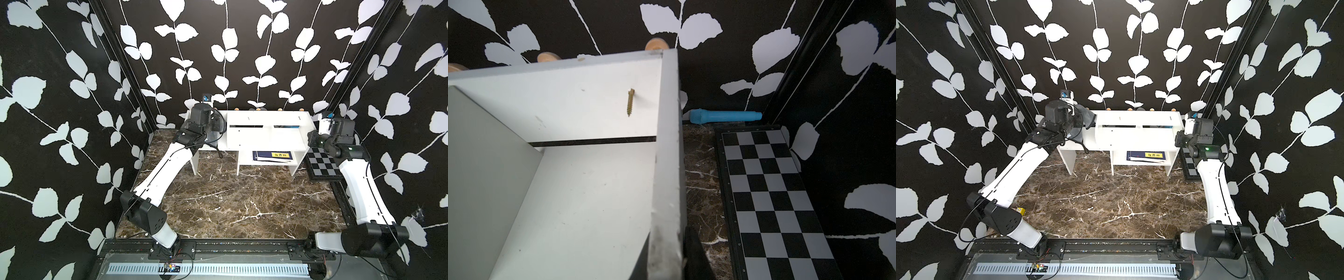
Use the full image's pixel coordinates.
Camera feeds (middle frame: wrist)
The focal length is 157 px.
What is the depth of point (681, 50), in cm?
36.0
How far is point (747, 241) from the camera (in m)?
0.32
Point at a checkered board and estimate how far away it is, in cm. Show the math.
Location: (770, 193)
Opposite edges: (725, 212), (809, 199)
Span in the image = sqrt((809 - 725)**2 + (212 - 199)**2) = 85 px
Real span ~ 18.2 cm
Depth = focal length * real span / span in the image = 157 * 18.2 / 85 = 33.6 cm
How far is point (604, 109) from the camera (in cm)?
15.3
